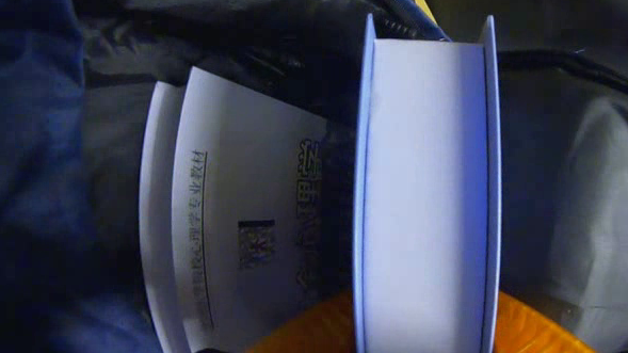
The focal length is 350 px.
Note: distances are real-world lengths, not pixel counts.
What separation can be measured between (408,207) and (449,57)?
0.055 metres

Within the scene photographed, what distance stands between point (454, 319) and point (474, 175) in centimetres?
5.1

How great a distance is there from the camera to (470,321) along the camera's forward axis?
0.086 m

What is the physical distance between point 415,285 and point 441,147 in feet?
0.155

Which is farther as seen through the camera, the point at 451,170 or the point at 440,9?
the point at 440,9

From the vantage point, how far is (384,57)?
0.327ft

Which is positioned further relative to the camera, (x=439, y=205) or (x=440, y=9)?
(x=440, y=9)

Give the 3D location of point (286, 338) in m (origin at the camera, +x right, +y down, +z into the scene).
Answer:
(-0.014, 0.061, 0.102)

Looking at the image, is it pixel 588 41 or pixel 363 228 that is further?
pixel 588 41

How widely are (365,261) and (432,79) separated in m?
0.066

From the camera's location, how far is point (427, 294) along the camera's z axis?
0.298 ft

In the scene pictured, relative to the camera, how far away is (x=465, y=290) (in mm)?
87

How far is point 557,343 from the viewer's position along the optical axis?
7.4 centimetres

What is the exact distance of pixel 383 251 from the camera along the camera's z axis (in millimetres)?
95

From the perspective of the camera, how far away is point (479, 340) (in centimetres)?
8.4

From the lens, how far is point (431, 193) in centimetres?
9.2

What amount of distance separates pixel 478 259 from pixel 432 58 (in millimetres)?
72

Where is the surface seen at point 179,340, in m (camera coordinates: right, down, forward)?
(-0.065, 0.080, 0.124)

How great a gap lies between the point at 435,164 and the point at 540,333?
7.5cm

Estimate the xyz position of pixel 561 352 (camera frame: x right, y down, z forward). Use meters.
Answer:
(0.067, 0.065, 0.069)

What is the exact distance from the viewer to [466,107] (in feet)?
0.297
